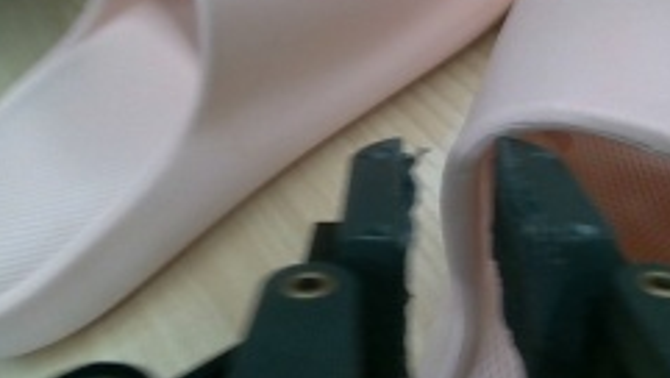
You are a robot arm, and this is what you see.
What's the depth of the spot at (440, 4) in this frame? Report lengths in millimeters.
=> about 184 mm
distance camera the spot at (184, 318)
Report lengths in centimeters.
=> about 19.6 cm
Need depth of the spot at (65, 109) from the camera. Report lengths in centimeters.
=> about 21.4 cm
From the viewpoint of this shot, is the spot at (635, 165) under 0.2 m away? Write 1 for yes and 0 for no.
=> 1
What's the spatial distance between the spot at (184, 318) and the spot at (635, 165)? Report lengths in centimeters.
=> about 13.9 cm
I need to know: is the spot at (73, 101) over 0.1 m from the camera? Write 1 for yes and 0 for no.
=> 1
